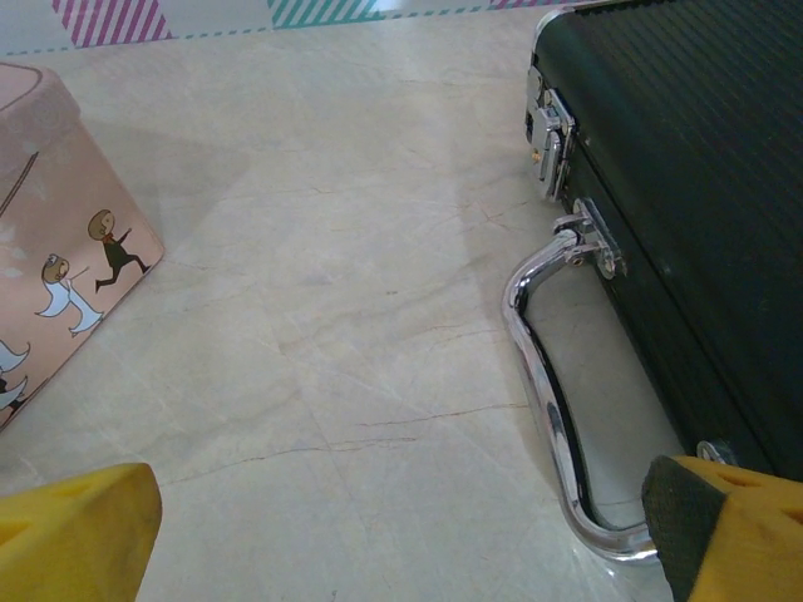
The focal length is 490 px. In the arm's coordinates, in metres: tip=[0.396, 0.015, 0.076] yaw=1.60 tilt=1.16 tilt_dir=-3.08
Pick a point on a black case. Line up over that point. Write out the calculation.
Black case: at (679, 187)
Spot straight below the gripper: (421, 565)
Offset right in the picture ≈ 0.077 m
Offset up in the picture ≈ 0.078 m
Picture right, in the arm's axes = (cos(yaw), sin(yaw)) = (cos(1.60), sin(1.60)) = (-0.029, 1.000)
Picture up, in the arm's axes = (-sin(yaw), cos(yaw)) = (-1.000, -0.029)
Move = offset right × picture right + offset up × picture up = 0.077 × (-0.029, 1.000) + 0.078 × (-1.000, -0.029) = (-0.080, 0.075) m
New position = tip + move = (0.396, 0.015) + (-0.080, 0.075) = (0.316, 0.090) m
Distance to move = √((-0.080)² + 0.075²) = 0.110 m
Lined up before moving (within 0.02 m)? 0.110 ≥ 0.02, so no
